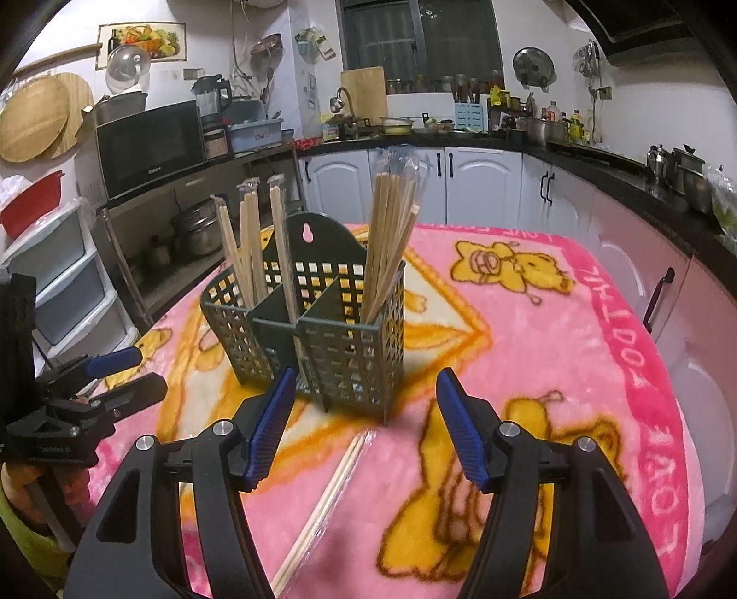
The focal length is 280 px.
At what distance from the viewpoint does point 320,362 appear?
0.221 metres

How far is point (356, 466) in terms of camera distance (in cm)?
20.5

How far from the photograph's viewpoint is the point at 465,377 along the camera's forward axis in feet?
0.875

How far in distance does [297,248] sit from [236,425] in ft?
0.663

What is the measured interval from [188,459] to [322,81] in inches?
91.36

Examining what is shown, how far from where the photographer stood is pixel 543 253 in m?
0.464

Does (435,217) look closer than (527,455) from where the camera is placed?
No

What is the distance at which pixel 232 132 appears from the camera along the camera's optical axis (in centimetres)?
103.8

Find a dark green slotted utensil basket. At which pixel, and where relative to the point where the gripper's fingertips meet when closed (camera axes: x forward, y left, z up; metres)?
(349, 350), offset (0.076, 0.013, 0.001)

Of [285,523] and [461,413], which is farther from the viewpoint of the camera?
[285,523]

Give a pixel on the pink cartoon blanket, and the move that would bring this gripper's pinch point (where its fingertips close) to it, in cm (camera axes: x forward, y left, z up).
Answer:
(576,331), offset (16.0, -27.0, -0.1)

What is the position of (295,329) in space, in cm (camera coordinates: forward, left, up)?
(20.5, 5.2, -2.0)

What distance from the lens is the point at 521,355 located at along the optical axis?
0.277 meters

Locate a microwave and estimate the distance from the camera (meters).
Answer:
(147, 143), 0.600 meters

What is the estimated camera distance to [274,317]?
0.243 meters

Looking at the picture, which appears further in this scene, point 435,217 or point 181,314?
point 435,217

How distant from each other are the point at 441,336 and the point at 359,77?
203.6 centimetres

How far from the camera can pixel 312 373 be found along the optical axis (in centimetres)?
23.2

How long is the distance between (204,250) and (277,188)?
98.0 centimetres

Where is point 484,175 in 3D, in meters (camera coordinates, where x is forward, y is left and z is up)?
(1.265, -0.613, 0.657)
